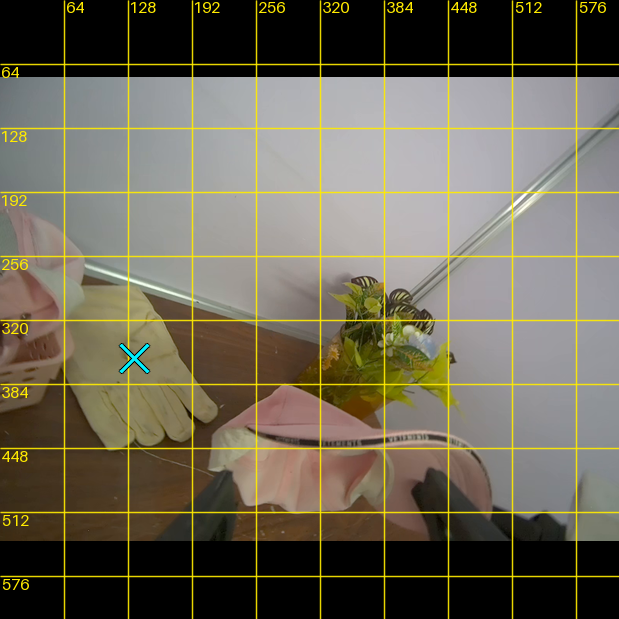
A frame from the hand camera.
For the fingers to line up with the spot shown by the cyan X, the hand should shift 254 mm to the left.
